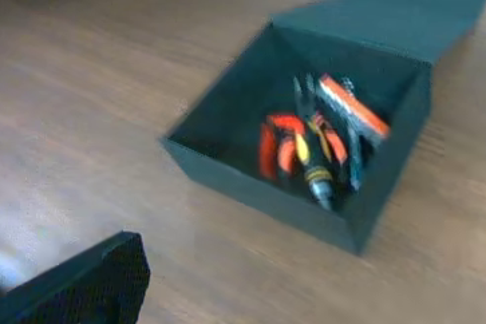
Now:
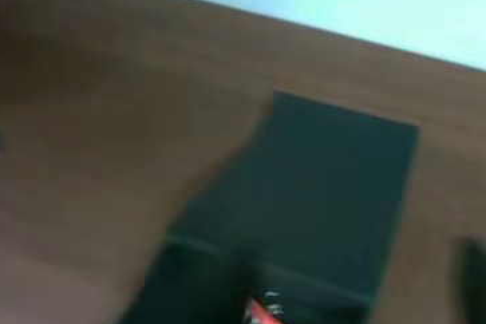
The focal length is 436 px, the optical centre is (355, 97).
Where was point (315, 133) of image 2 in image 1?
out of view
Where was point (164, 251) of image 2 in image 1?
[271, 28]
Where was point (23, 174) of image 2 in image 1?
[171, 13]
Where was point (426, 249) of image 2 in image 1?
out of view
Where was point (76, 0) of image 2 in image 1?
out of view
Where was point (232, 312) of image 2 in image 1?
on the gripper
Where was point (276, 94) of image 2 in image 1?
out of view
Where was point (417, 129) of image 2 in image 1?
out of view
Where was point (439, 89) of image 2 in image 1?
out of view
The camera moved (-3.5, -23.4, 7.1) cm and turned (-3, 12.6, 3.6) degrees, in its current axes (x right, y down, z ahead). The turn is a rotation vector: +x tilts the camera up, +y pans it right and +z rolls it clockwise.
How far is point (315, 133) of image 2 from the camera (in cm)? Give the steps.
Match in image 1: out of view, so can't triangulate
Depth ~ 56.2 cm
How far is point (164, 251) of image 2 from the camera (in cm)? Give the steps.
Match in image 1: (271, 28)
Lens distortion: small
Without the rotation = (271, 28) rotated by (3, -12.6, -3.6) degrees = (159, 7)
Parallax in y = 7 - 251 = -244 px
Pixels from centre = 7 - 97 = -90 px
Depth = (focal length * move down - pixels from centre * move ahead) / parallax = (436 * (-23.4) - (-90) * 7.1) / (-244) = (-10202.4 - (-639)) / (-244) = -9563.4 / (-244) = 39.2 cm
